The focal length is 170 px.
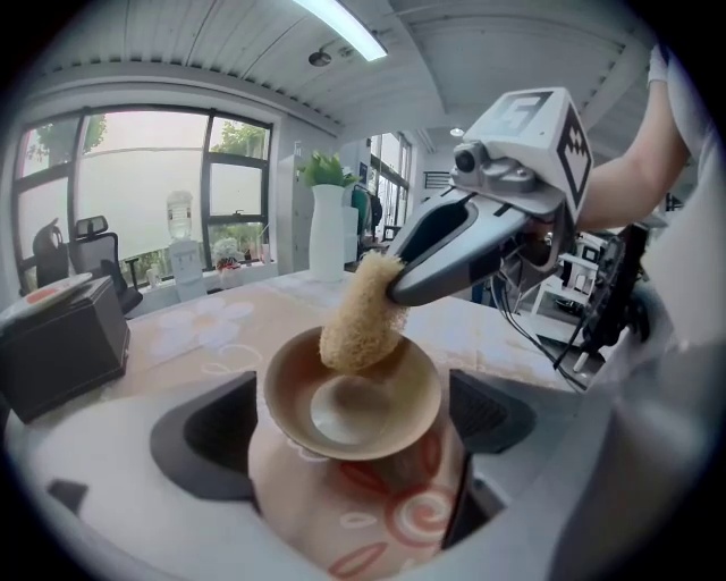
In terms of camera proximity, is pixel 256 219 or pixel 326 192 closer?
pixel 326 192

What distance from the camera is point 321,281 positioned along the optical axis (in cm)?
42.9

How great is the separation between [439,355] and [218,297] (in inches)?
16.32

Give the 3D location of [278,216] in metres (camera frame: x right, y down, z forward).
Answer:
(-1.140, -1.039, 2.157)

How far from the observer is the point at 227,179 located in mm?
1724

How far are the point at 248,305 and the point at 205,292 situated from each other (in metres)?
1.93

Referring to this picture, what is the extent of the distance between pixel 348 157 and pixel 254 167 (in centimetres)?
193.1

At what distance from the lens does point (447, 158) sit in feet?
18.55

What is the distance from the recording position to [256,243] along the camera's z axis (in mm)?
2341

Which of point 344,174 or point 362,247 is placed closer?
point 344,174

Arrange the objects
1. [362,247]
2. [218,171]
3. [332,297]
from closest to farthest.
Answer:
[332,297], [218,171], [362,247]

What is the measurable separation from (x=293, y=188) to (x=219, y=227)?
1161 mm

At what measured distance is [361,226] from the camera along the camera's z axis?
10.843ft

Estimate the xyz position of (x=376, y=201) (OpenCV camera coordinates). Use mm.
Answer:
(375, -1992, 3562)

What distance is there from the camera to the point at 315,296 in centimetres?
34.7

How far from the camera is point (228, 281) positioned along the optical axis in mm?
1737

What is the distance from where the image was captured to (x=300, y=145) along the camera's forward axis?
5.833 feet
